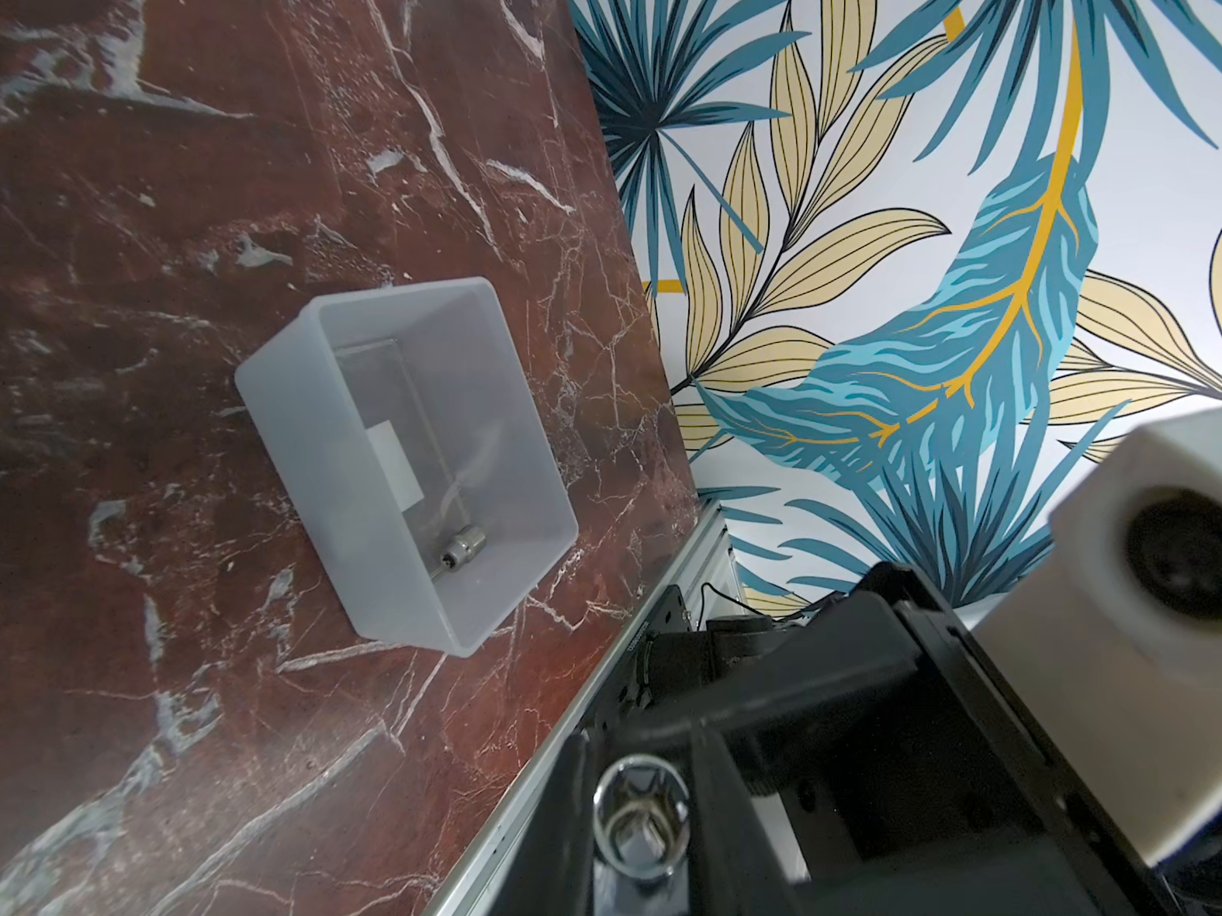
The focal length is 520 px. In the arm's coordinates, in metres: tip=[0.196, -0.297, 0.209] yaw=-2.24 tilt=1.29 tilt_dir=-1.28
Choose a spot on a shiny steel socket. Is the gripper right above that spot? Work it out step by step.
Shiny steel socket: at (638, 811)
Where the gripper would land: (123, 739)
Gap right in the image ≈ -0.020 m, ignoring height (the point only appears right of the landing spot because of the viewpoint)
Gap up in the image ≈ -0.006 m
Image right, in the arm's axes = (cos(yaw), sin(yaw)) = (cos(-2.24), sin(-2.24)) = (-0.620, -0.784)
Image up, in the arm's axes = (-sin(yaw), cos(yaw)) = (0.784, -0.620)
Move = gap right × image right + gap up × image up = -0.020 × (-0.620, -0.784) + (-0.006) × (0.784, -0.620) = (0.008, 0.019) m
New position = tip + move = (0.196, -0.297) + (0.008, 0.019) = (0.204, -0.278) m
Distance to move = √(0.008² + 0.019²) = 0.021 m
Lined up (within 0.02 m)? 0.021 ≥ 0.02, so no
